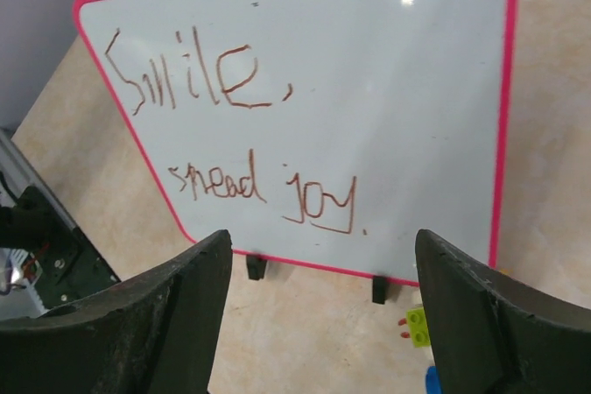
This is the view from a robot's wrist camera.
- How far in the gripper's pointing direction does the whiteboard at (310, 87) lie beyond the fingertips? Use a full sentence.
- The fingertips would draw level with the whiteboard at (310, 87) after a forward move of 6.1 inches.
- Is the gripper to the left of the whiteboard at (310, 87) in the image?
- no
